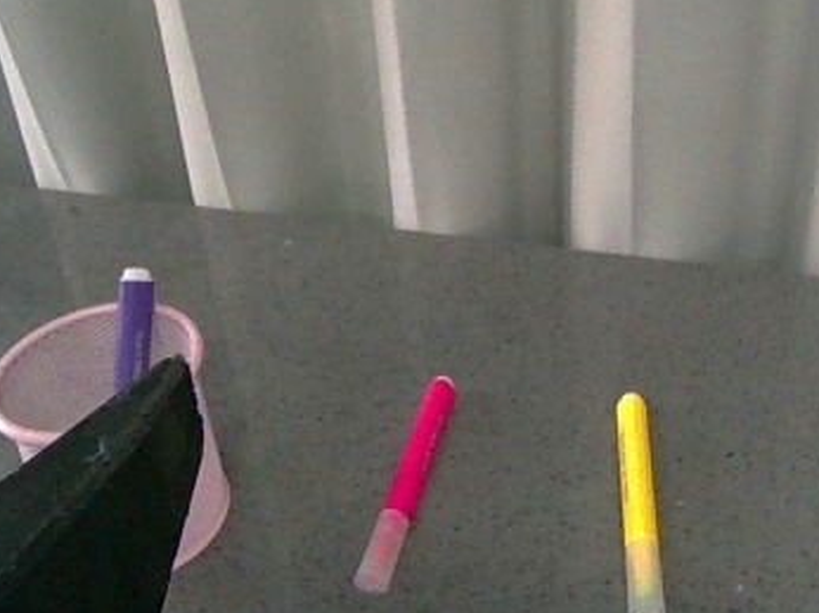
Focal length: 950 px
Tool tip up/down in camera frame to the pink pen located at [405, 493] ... down
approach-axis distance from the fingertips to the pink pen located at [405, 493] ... 0.25 m
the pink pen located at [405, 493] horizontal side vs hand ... left
